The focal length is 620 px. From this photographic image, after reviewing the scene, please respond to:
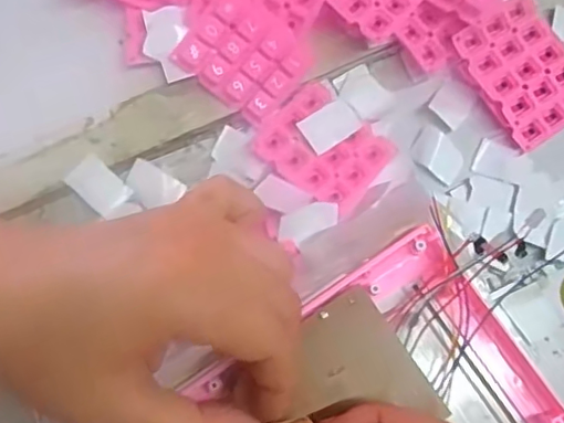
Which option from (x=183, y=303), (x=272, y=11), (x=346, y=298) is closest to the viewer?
(x=183, y=303)

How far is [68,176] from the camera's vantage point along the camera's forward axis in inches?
12.31

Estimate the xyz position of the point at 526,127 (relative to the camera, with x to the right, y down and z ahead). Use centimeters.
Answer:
(12.8, -4.4, 32.5)

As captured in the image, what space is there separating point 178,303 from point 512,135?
20.8 centimetres

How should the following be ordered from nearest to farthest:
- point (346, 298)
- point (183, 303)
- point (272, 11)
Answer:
point (183, 303) < point (346, 298) < point (272, 11)

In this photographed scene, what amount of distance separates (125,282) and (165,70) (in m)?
0.154

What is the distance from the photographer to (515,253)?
0.316m

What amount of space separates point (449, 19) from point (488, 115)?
55 mm

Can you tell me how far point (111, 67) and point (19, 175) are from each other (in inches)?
2.90

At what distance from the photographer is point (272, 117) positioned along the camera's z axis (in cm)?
32.2

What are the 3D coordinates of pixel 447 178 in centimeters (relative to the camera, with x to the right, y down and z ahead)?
(8.7, -1.7, 32.6)

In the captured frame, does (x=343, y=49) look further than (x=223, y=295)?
Yes

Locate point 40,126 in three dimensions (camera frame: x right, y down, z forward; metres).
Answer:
(-0.126, -0.044, 0.324)

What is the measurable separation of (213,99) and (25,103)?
0.100m

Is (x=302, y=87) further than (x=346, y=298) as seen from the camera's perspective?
Yes

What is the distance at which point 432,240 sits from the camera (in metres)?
0.285

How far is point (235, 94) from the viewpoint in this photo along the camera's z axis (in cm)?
32.0

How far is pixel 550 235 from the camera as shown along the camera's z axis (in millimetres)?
316

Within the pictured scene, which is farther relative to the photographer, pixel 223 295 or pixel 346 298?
pixel 346 298

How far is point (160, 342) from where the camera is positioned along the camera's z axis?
204 millimetres

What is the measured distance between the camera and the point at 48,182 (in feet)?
1.035

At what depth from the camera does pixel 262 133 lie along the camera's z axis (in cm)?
32.2

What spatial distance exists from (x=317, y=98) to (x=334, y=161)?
3.5 cm
